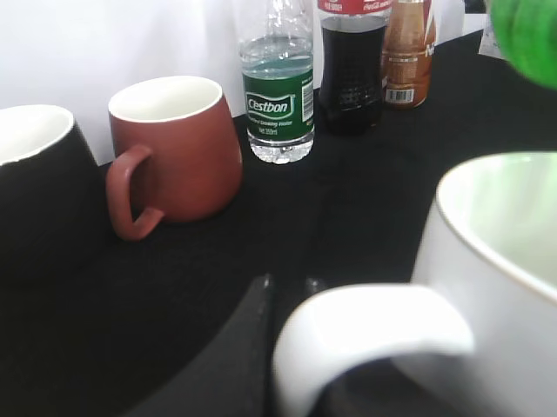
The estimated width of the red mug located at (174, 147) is nine centimetres.
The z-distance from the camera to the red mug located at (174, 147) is twenty-eight centimetres.
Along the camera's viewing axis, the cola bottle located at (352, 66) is thirty-eight centimetres out.
